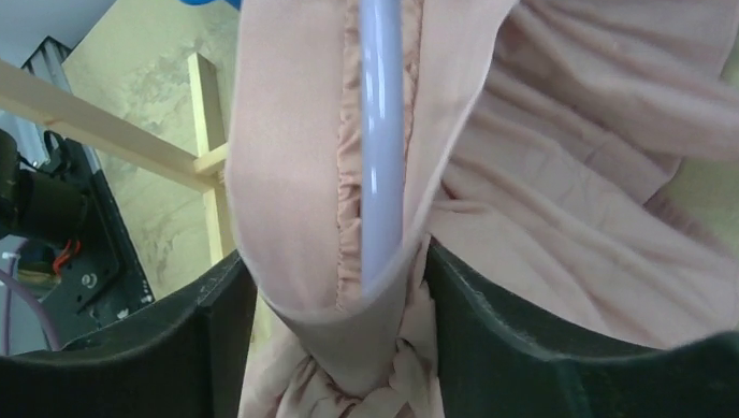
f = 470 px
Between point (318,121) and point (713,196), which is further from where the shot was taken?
Point (713,196)

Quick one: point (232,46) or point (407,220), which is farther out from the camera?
Point (232,46)

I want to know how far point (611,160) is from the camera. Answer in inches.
10.3 inches

